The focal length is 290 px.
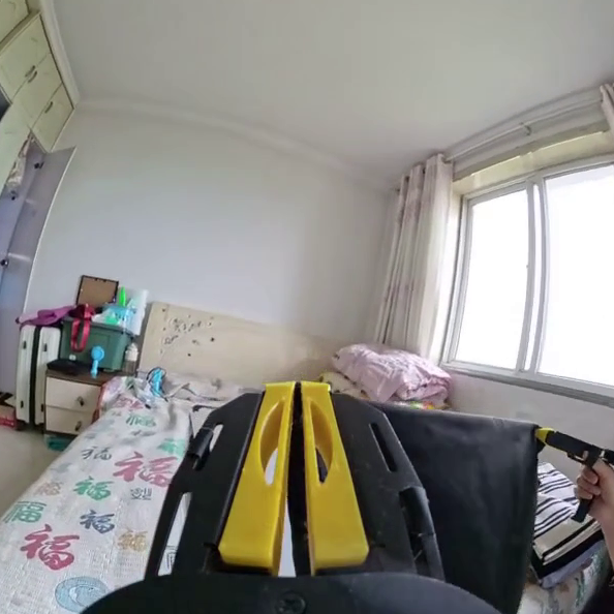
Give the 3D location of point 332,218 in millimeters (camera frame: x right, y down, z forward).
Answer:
(270, -950, 3100)

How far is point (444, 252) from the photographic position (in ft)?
8.247

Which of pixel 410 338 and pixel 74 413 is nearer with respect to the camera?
pixel 74 413

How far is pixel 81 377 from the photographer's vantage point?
65.27 inches

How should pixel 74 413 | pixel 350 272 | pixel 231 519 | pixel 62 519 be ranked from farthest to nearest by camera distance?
1. pixel 350 272
2. pixel 74 413
3. pixel 62 519
4. pixel 231 519

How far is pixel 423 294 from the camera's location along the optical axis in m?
2.447

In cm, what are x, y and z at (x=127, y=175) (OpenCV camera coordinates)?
(-163.3, -133.2, 234.9)

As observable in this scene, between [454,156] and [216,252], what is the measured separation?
8.079ft

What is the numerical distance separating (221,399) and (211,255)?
1298 mm

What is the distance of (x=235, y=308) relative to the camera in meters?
2.608

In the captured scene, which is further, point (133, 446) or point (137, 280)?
point (137, 280)

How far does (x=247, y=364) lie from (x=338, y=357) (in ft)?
2.687

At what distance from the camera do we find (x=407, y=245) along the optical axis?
283.0 centimetres

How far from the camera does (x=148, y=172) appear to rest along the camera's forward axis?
2.425 metres

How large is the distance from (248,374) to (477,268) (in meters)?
2.303

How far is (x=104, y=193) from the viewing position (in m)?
2.256

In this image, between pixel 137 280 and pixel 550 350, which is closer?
pixel 550 350

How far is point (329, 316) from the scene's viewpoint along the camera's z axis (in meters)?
2.968

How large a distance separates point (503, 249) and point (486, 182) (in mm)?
766

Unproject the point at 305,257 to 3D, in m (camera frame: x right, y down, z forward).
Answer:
(-0.013, -0.492, 2.928)

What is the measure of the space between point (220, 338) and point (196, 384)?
0.542 m

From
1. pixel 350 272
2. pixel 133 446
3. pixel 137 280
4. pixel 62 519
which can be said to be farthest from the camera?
pixel 350 272

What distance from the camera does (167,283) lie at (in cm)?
240.9
